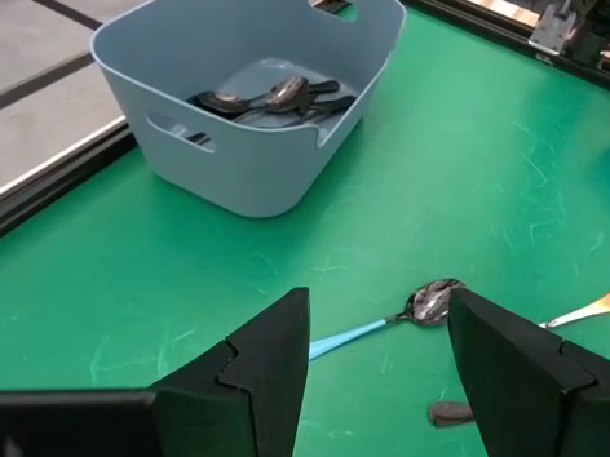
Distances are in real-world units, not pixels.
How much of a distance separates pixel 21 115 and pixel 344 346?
1.744 meters

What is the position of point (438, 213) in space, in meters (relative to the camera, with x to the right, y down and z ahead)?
(0.133, -0.015, 0.405)

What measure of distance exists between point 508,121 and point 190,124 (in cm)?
40.9

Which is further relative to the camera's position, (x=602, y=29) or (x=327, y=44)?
(x=602, y=29)

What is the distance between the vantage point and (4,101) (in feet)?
5.408

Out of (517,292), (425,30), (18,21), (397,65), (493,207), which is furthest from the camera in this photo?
(18,21)

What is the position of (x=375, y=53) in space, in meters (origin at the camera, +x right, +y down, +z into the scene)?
(0.076, -0.187, 0.443)

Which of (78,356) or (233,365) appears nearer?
(233,365)

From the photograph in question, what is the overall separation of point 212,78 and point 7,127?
146.6cm

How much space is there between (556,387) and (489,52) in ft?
2.243

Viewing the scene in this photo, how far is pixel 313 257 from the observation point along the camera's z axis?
0.358 meters

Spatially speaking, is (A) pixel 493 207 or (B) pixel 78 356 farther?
(A) pixel 493 207

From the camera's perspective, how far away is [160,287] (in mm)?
328

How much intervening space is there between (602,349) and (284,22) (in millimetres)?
455

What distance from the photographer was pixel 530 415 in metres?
0.066

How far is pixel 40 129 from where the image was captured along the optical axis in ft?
5.162

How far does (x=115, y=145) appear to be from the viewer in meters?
0.398

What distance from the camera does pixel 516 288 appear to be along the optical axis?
14.05 inches

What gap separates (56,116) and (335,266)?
1635 mm

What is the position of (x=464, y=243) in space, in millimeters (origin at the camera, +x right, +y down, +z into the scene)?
(151, 14, 384)

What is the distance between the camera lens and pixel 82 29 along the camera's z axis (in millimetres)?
1987

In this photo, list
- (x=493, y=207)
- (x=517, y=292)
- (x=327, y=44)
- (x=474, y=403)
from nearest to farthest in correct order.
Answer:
(x=474, y=403) < (x=517, y=292) < (x=493, y=207) < (x=327, y=44)

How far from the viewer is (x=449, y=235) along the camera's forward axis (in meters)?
0.388
